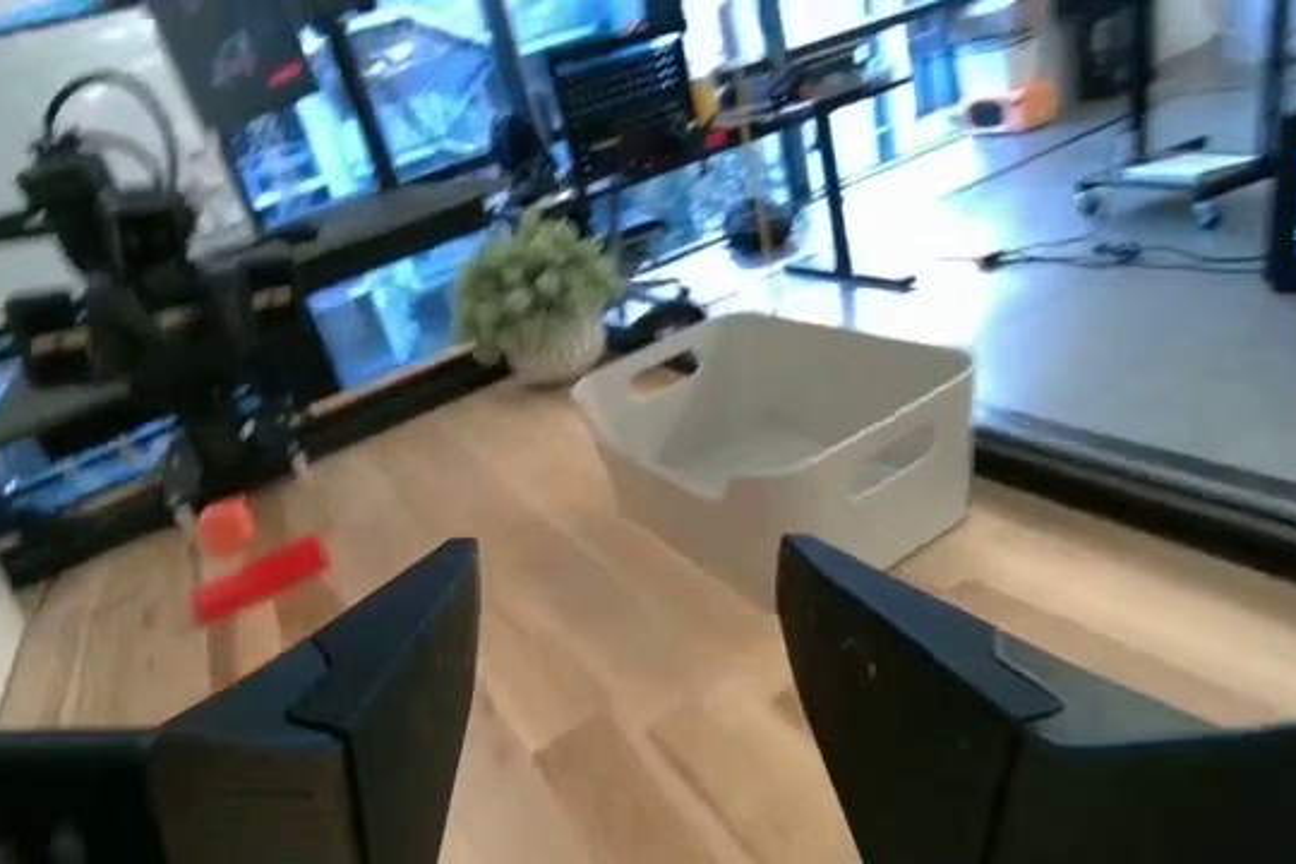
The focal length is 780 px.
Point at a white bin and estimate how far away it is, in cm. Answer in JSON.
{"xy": [766, 433], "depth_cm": 52.6}
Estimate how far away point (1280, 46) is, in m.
2.879
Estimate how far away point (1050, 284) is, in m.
2.824
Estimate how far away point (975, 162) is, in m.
4.593
